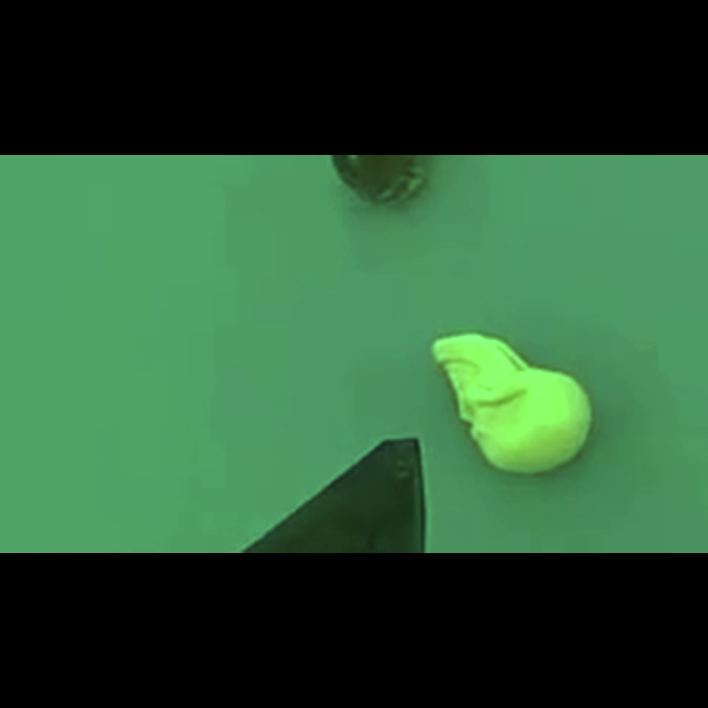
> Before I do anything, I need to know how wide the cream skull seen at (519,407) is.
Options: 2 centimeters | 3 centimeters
2 centimeters
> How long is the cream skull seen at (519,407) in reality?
3 centimeters
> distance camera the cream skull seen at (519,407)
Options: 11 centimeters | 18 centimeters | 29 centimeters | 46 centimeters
18 centimeters
